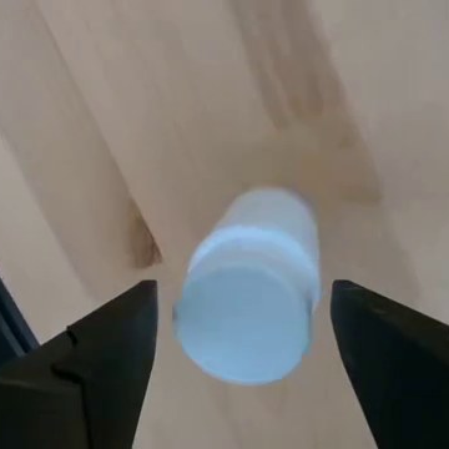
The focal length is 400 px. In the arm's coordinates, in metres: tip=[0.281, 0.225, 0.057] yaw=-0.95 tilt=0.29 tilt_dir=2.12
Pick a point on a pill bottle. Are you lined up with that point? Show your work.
Pill bottle: pixel (248, 299)
Spot straight below the gripper: (242, 295)
Gap right in the picture ≈ 0.003 m
Gap up in the picture ≈ 0.006 m
Picture right, in the arm's axes = (cos(yaw), sin(yaw)) = (cos(-0.95), sin(-0.95)) = (0.582, -0.813)
Picture up, in the arm's axes = (-sin(yaw), cos(yaw)) = (0.813, 0.582)
Move = gap right · picture right + gap up · picture up = 0.003 · (0.582, -0.813) + 0.006 · (0.813, 0.582) = (0.007, 0.001) m
Target = tip + move = (0.281, 0.225) + (0.007, 0.001) = (0.288, 0.226) m
Distance to move = √(0.007² + 0.001²) = 0.007 m
Lined up (within 0.02 m)? 0.007 < 0.02, so yes
